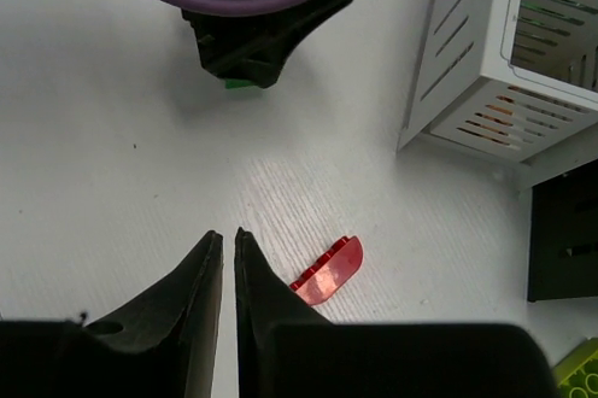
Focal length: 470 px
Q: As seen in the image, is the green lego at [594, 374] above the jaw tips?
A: No
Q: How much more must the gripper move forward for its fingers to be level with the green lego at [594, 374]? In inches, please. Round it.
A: 1 in
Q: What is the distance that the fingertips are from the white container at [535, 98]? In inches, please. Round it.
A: 9 in
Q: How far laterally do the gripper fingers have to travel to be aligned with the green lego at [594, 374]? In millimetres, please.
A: Right by 249 mm
